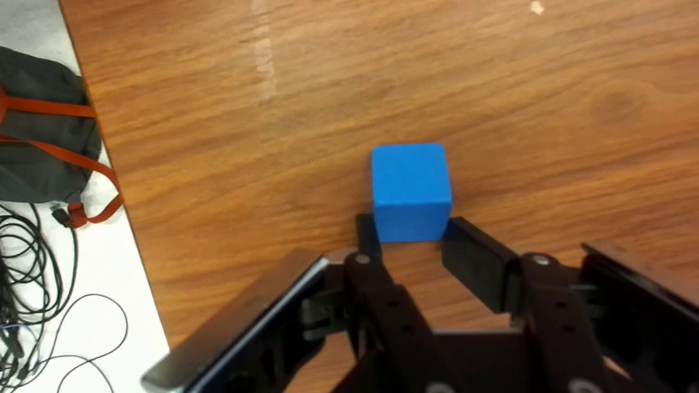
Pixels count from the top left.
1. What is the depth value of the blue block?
0.144m
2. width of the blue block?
0.027m
